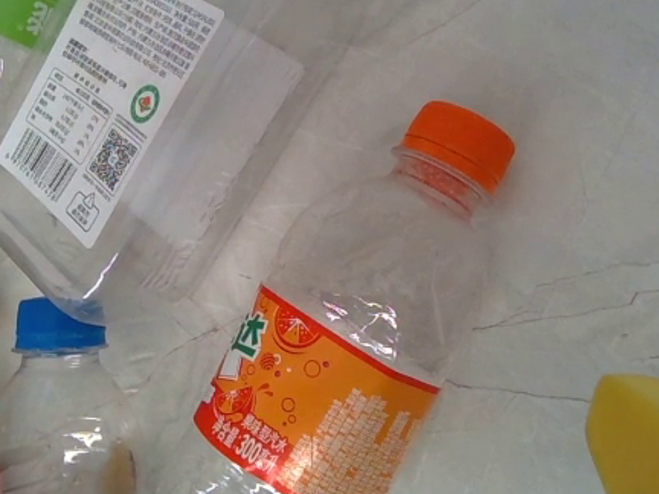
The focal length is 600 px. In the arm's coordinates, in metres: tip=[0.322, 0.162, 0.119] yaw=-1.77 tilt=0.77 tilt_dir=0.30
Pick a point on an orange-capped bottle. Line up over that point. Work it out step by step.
Orange-capped bottle: at (363, 349)
Where the gripper would land: (394, 369)
Offset right in the image ≈ -0.006 m
Offset up in the image ≈ 0.005 m
Image right, in the arm's axes = (cos(yaw), sin(yaw)) = (cos(-1.77), sin(-1.77)) = (-0.198, -0.980)
Image up, in the arm's axes = (-sin(yaw), cos(yaw)) = (0.980, -0.198)
Move = offset right × image right + offset up × image up = -0.006 × (-0.198, -0.980) + 0.005 × (0.980, -0.198) = (0.006, 0.005) m
New position = tip + move = (0.322, 0.162) + (0.006, 0.005) = (0.328, 0.167) m
Distance to move = √(0.006² + 0.005²) = 0.008 m
Lined up before the move (within 0.02 m)? 0.008 < 0.02, so yes
